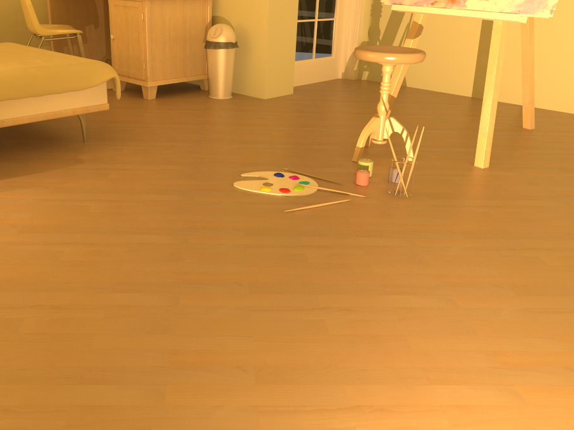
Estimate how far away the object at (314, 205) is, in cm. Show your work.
Edge pixels: (284, 211), (351, 200)
True span ~ 27.5 cm
Apparent span = sqrt((351 - 284)**2 + (211 - 200)**2) = 68 px
Focal length ~ 560 px
Distance from the camera = focal length * true span / apparent span = 560 * 27.5 / 68 = 226.5 cm
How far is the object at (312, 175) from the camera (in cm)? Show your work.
Edge pixels: (283, 168), (341, 184)
True span ~ 27.8 cm
Apparent span = sqrt((341 - 283)**2 + (184 - 168)**2) = 60 px
Distance from the camera = focal length * true span / apparent span = 560 * 27.8 / 60 = 259.5 cm
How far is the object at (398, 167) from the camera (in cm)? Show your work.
Edge pixels: (391, 129), (398, 189)
True span ~ 26.0 cm
Apparent span = sqrt((398 - 391)**2 + (189 - 129)**2) = 60 px
Distance from the camera = focal length * true span / apparent span = 560 * 26.0 / 60 = 242.7 cm
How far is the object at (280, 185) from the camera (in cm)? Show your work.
Edge pixels: (233, 182), (317, 188)
True span ~ 37.6 cm
Apparent span = sqrt((317 - 233)**2 + (188 - 182)**2) = 84 px
Distance from the camera = focal length * true span / apparent span = 560 * 37.6 / 84 = 250.7 cm
